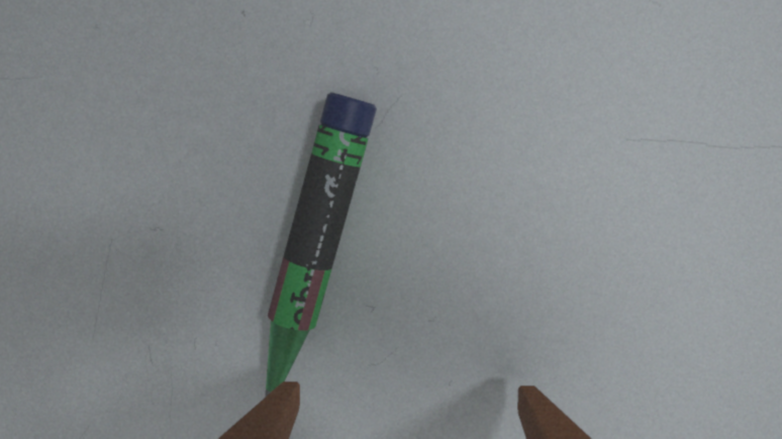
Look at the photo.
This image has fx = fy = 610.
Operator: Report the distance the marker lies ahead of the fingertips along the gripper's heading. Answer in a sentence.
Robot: The along-axis distance from the fingertips to the marker works out to 2 centimetres.
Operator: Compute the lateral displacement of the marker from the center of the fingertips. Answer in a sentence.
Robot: Taken left-right from the claw, the marker is located 3 centimetres left.
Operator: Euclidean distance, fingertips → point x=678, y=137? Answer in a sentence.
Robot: Measured from the fingertips, point x=678, y=137 is 11 centimetres away.
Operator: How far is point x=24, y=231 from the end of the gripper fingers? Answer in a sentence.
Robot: Point x=24, y=231 is located 17 centimetres from the end effector's fingertips.
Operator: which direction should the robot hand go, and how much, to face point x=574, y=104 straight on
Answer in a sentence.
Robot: For a straight-on approach to point x=574, y=104, shift the end effector 5 centimetres right and 8 centimetres up.
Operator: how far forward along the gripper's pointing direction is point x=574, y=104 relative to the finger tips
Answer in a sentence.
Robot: Measured along the approach axis, the fingertips are short of point x=574, y=104 by 2 centimetres.
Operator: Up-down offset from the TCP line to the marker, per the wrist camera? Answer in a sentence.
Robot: In gripper coordinates, the vertical delta from the gripper's pointing axis to the marker is 4 centimetres up.
